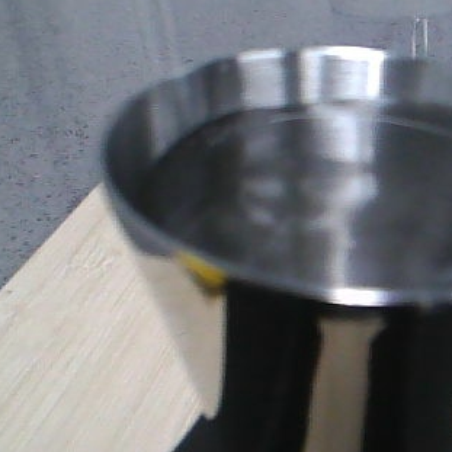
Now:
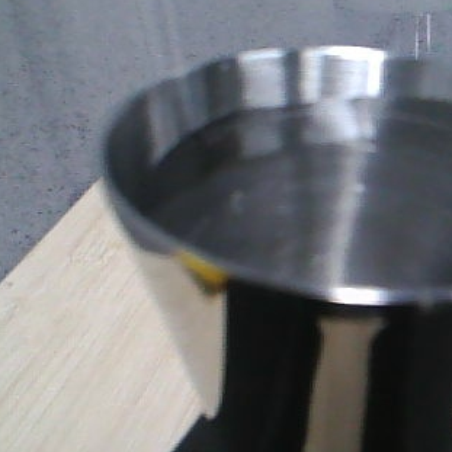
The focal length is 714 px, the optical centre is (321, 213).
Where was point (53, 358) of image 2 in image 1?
[52, 366]
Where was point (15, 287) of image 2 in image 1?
[14, 294]
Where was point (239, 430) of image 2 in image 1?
on the gripper
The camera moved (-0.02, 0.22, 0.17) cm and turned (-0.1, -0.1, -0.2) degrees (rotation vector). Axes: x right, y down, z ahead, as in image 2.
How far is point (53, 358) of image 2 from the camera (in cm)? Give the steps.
Match in image 1: (52, 366)
Lens distortion: small
Without the rotation = (52, 366) rotated by (0.1, 0.1, 0.2) degrees = (53, 364)
Parallax in y = 364 - 358 = 6 px, too small to triangulate
Depth ≈ 23.9 cm
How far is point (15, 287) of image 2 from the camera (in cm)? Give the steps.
Match in image 1: (14, 294)
Lens distortion: small
Without the rotation = (14, 294) rotated by (0.1, 0.1, 0.2) degrees = (15, 292)
Parallax in y = 292 - 287 = 5 px, too small to triangulate
Depth ≈ 27.0 cm
